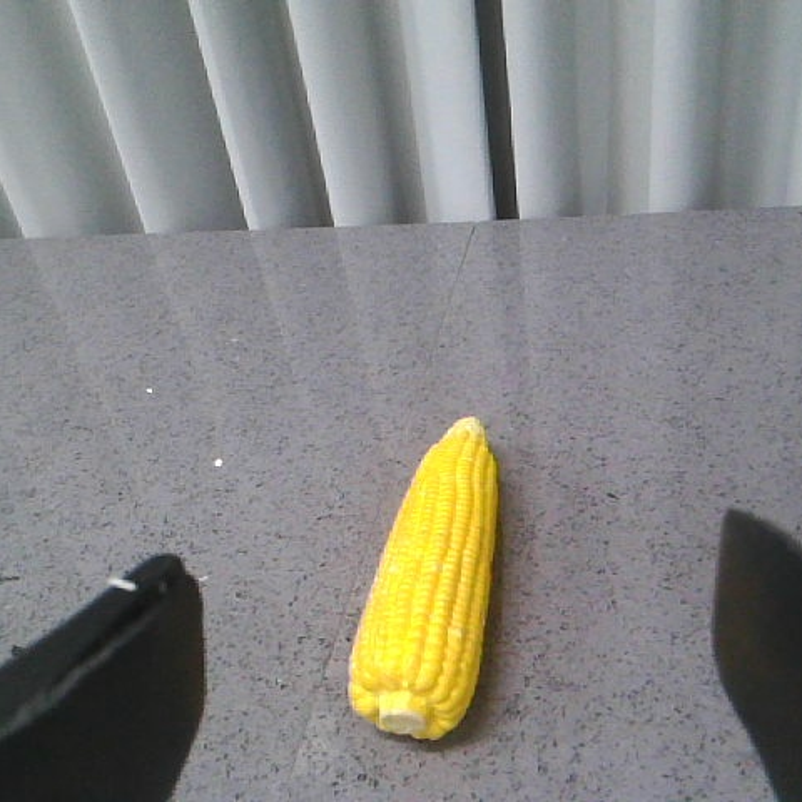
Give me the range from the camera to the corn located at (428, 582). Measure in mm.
335 mm.

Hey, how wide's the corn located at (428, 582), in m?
Somewhere near 0.049 m.

